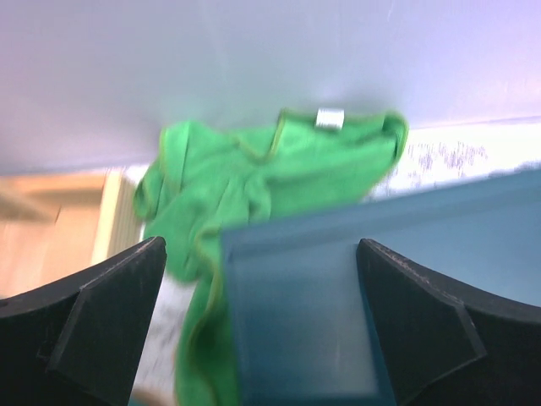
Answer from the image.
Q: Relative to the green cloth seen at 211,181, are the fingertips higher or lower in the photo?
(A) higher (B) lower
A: B
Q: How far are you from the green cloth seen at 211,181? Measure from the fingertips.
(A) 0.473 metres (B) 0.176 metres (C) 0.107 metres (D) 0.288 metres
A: B
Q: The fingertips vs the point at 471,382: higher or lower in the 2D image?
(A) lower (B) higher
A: B
